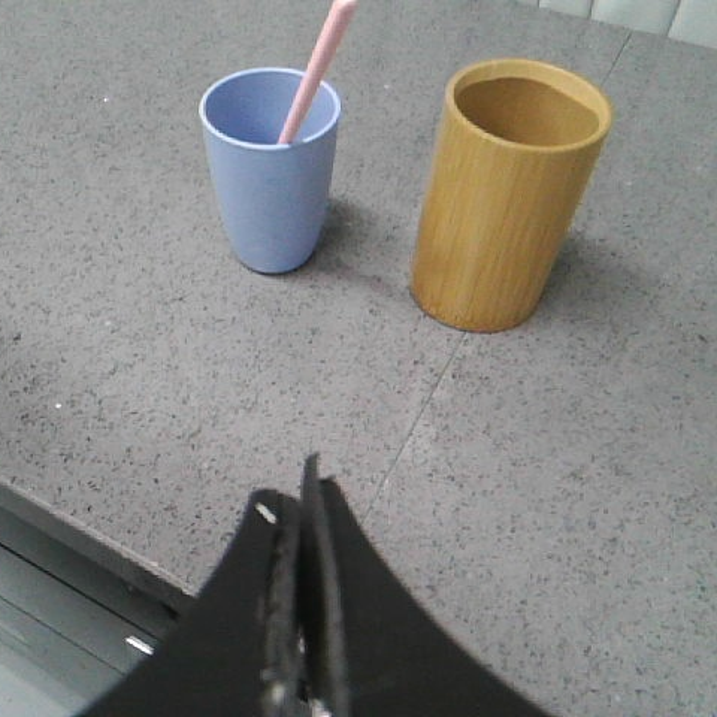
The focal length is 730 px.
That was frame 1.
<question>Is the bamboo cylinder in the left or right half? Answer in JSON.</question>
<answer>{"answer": "right"}</answer>
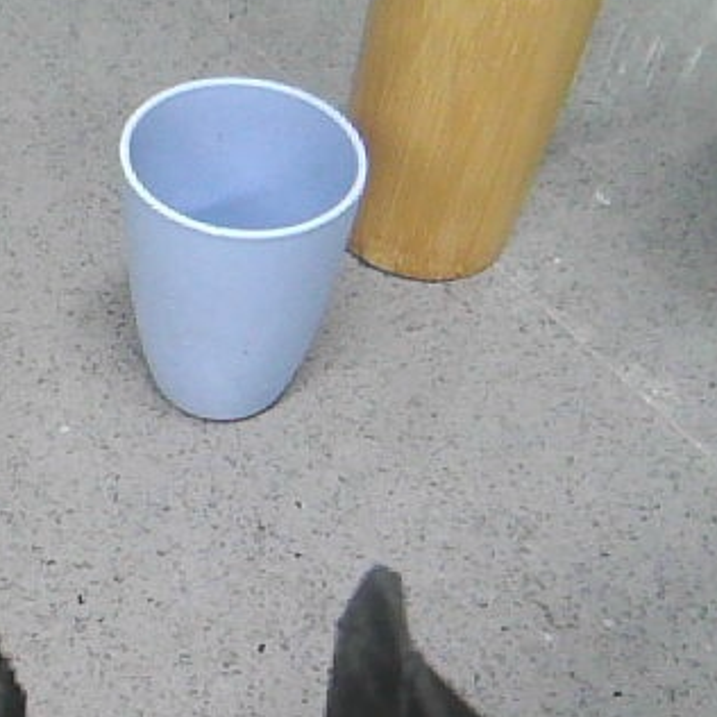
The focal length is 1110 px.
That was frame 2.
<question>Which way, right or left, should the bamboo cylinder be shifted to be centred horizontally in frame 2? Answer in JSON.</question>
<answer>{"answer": "left"}</answer>
